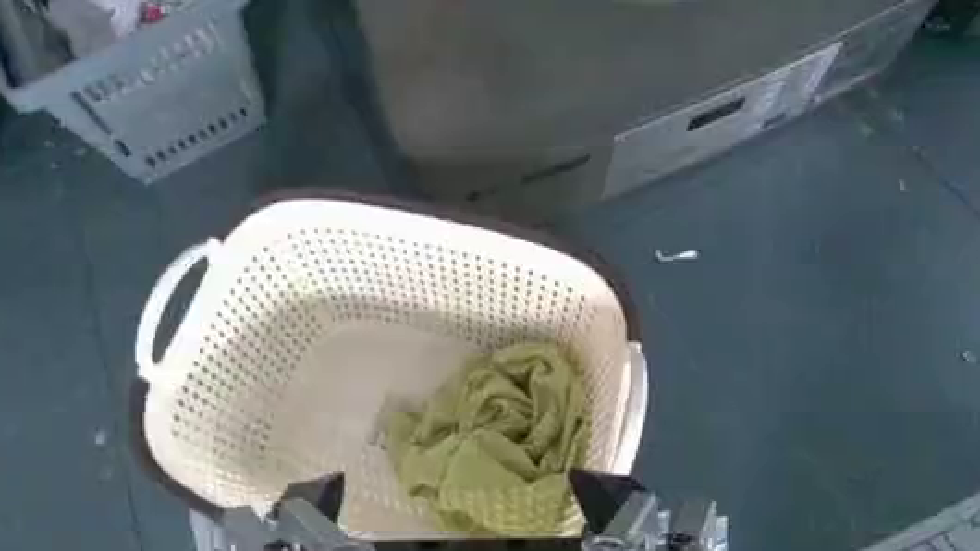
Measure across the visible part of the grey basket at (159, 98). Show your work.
Actual size ≈ 27.1 cm
Edge pixels: (14, 107), (257, 81)
Apparent size = √((257 - 14)² + (107 - 81)²) = 244 px
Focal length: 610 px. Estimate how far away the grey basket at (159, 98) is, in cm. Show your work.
Depth = focal length · actual size / apparent size = 610 · 27.1 / 244 = 67.8 cm
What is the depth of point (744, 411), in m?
0.67
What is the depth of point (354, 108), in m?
0.84
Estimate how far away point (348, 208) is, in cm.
54.1
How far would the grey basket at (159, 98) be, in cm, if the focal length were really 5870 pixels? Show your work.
Depth = focal length · actual size / apparent size = 5870 · 27.1 / 244 = 652.0 cm
